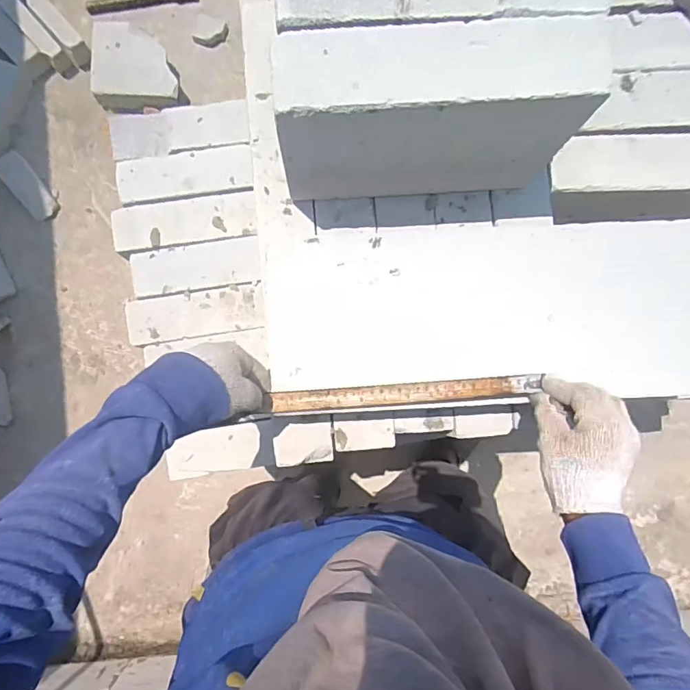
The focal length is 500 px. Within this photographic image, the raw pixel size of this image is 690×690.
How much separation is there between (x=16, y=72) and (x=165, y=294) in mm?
961

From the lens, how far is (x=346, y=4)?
1.498 ft

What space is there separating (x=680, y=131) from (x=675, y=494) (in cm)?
109.1

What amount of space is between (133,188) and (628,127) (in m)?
0.72

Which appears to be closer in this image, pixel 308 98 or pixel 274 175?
pixel 308 98

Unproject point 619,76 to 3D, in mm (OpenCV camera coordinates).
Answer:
(345, -335, 661)

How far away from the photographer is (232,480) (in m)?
1.34

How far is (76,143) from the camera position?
1385 mm

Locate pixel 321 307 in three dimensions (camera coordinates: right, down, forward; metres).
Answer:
(-0.027, -0.041, 0.555)

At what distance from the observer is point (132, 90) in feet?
4.23

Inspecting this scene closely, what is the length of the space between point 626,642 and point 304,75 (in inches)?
21.47

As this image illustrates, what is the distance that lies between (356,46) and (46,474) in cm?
43.2

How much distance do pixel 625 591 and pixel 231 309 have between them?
2.119 ft

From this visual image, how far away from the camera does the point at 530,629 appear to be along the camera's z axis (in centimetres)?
29.6

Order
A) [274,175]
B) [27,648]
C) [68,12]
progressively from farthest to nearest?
[68,12]
[274,175]
[27,648]

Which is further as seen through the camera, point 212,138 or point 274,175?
point 212,138

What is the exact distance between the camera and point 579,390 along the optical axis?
0.49 meters

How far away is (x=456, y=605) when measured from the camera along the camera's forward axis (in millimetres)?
311

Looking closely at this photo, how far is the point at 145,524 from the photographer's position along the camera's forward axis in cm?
133.2

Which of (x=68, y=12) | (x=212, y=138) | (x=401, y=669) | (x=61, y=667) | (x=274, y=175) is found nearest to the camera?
(x=401, y=669)

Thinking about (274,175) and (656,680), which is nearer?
(656,680)

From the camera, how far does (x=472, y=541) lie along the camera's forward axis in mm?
599

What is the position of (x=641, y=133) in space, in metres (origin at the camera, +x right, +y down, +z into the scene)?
(0.374, -0.264, 0.658)
